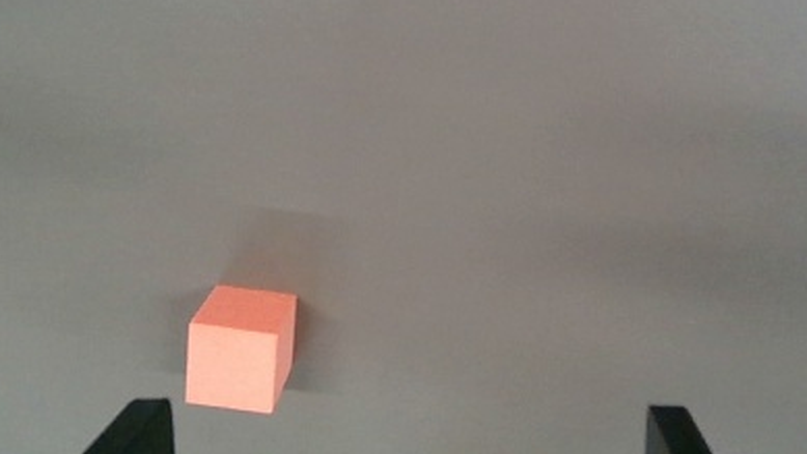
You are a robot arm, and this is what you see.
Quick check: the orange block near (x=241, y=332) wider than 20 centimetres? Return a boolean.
false
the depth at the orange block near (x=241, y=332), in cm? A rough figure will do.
54
